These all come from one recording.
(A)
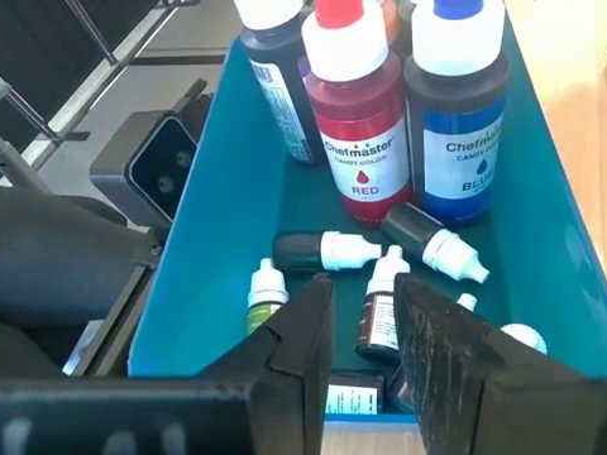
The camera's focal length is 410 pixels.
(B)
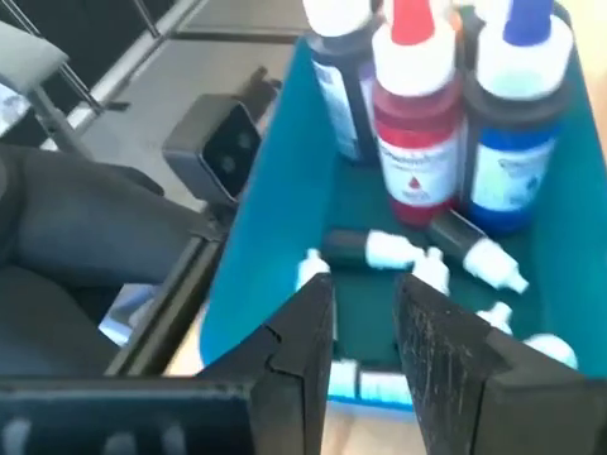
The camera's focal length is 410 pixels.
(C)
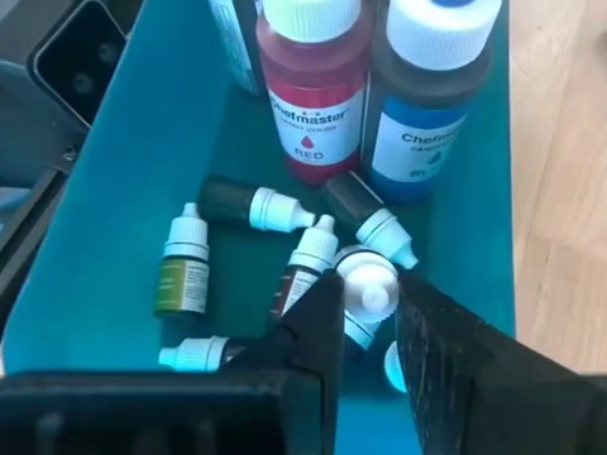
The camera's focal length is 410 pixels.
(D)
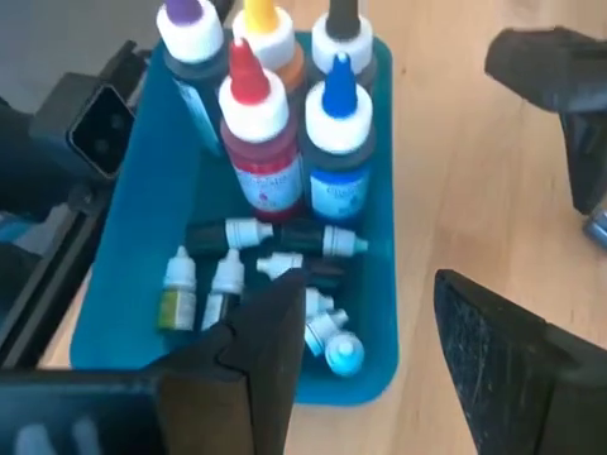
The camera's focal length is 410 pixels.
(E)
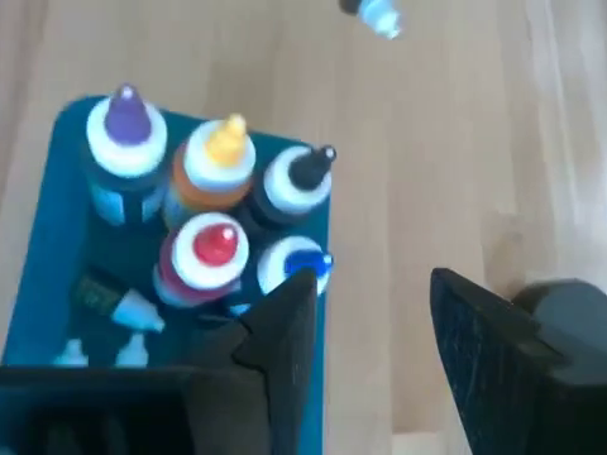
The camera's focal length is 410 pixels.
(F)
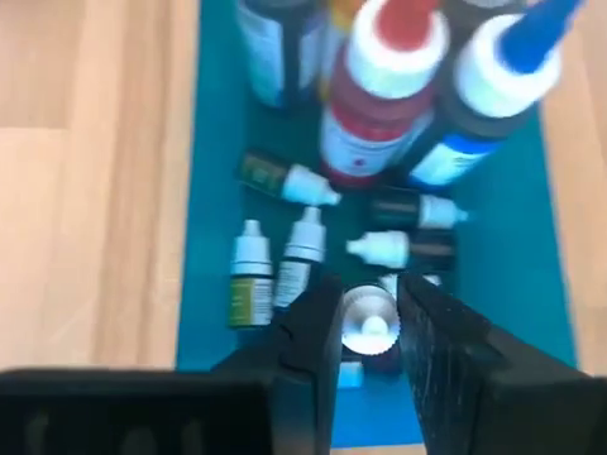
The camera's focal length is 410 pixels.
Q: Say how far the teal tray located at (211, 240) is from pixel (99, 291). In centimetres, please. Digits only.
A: 5.6
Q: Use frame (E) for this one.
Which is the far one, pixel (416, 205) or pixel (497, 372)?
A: pixel (416, 205)
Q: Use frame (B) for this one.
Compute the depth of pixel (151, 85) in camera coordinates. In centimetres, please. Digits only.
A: 201.6
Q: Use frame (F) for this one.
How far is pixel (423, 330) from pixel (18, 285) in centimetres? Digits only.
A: 19.1
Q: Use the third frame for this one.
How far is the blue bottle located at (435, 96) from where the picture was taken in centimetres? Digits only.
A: 11.2
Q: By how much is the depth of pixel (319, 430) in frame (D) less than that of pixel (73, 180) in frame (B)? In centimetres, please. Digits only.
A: 48.7
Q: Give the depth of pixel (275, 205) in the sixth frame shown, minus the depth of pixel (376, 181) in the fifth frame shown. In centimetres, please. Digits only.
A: -11.5
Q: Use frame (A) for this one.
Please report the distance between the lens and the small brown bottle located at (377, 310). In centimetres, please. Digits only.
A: 15.5
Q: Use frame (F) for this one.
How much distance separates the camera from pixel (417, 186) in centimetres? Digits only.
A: 18.8
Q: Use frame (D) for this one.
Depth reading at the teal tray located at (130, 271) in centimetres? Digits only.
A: 19.0
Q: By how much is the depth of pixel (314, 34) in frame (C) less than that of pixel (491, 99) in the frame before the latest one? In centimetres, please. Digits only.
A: 28.0
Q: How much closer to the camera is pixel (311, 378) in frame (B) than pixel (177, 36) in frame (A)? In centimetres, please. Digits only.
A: 218.4
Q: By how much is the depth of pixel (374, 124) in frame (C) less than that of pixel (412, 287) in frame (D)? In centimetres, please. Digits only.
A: 9.3
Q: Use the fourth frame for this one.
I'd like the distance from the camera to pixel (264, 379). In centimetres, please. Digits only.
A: 7.3
